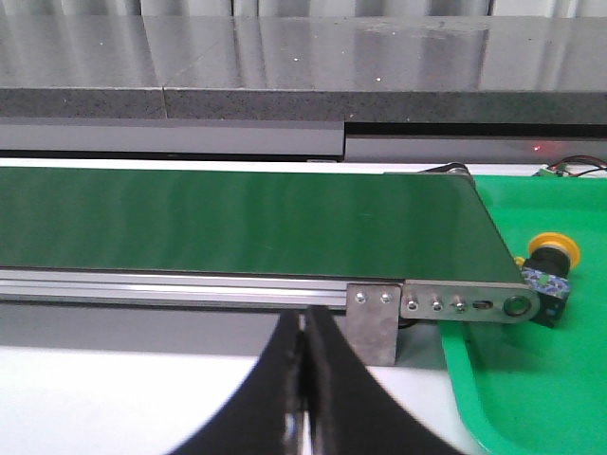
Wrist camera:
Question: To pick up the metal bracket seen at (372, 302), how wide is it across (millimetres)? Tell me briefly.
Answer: Close to 33 mm.

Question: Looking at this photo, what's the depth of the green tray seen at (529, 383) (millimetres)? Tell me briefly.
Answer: About 300 mm from the camera.

